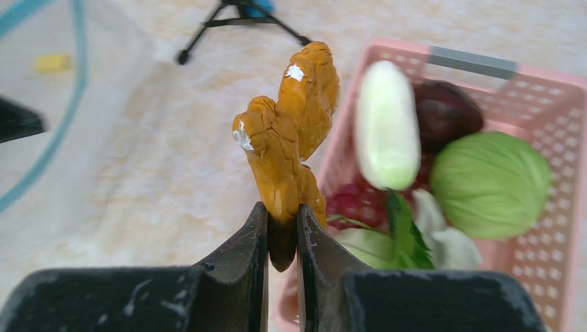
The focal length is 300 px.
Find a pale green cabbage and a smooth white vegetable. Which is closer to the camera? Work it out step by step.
Pale green cabbage: pixel (490, 176), depth ≈ 24.8 cm
Smooth white vegetable: pixel (385, 119), depth ≈ 28.0 cm
Compare the depths: 24.8 < 28.0
Closer to the camera: pale green cabbage
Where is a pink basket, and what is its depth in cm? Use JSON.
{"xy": [534, 108], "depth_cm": 31.2}
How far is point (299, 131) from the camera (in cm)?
14.3
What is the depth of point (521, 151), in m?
0.253
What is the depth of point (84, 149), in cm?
41.5
